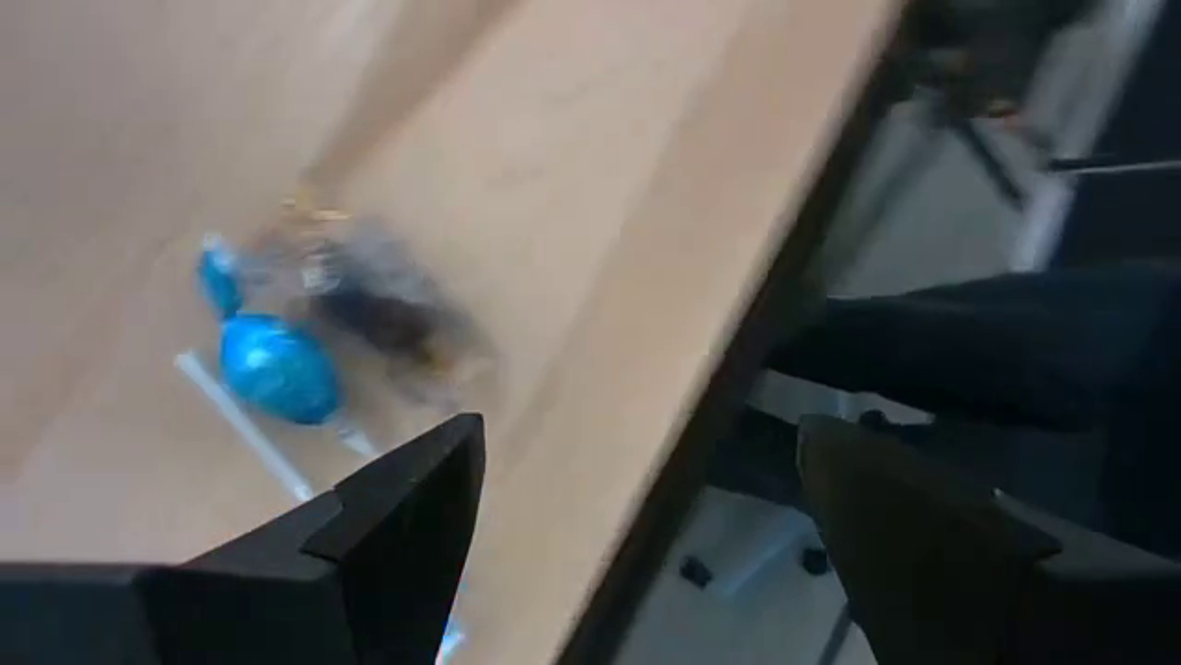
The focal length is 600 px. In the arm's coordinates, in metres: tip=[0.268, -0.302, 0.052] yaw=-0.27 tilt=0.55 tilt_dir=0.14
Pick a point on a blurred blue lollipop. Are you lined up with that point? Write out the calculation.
Blurred blue lollipop: pixel (279, 362)
Spot straight below the gripper: (519, 379)
Gap right in the picture ≈ -0.058 m
Gap up in the picture ≈ 0.011 m
Picture right, in the arm's axes = (cos(yaw), sin(yaw)) = (cos(-0.27), sin(-0.27)) = (0.964, -0.267)
Picture up, in the arm's axes = (-sin(yaw), cos(yaw)) = (0.267, 0.964)
Move = gap right × picture right + gap up × picture up = -0.058 × (0.964, -0.267) + 0.011 × (0.267, 0.964) = (-0.053, 0.026) m
Goal = tip + move = (0.268, -0.302) + (-0.053, 0.026) = (0.215, -0.276) m
Length of the move = √((-0.053)² + 0.026²) = 0.059 m
Lined up (within 0.02 m)? 0.059 ≥ 0.02, so no
